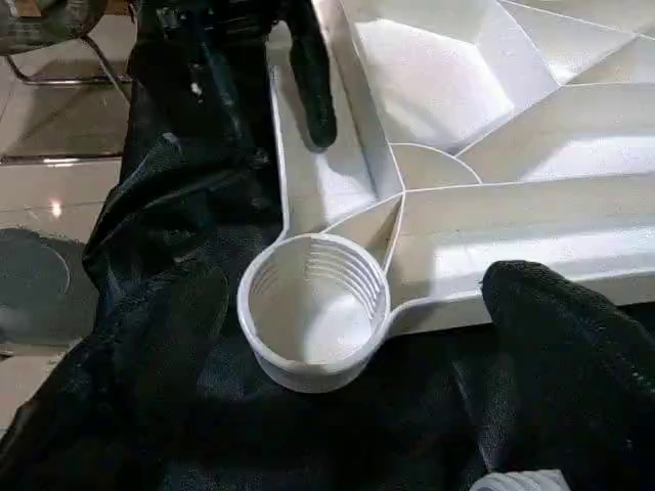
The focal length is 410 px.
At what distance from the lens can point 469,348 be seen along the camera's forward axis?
0.17 metres

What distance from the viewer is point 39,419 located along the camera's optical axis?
55 mm

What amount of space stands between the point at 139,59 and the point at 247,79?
7.6cm

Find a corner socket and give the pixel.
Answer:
(314,308)

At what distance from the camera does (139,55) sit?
27.3 centimetres

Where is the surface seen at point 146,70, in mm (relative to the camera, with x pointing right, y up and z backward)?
(-118, 118, -261)

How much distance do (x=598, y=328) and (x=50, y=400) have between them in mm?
84

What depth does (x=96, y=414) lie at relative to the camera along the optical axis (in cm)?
6.1

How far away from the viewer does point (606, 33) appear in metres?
0.30

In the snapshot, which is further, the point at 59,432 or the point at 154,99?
the point at 154,99

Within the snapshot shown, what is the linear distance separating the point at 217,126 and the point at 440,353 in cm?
16.6

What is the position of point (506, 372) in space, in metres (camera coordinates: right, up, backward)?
(0.072, -0.050, -0.161)

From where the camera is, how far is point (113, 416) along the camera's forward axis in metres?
0.06

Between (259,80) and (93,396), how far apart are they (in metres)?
0.24

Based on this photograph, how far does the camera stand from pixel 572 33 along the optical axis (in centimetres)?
30.4

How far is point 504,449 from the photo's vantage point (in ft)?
0.47
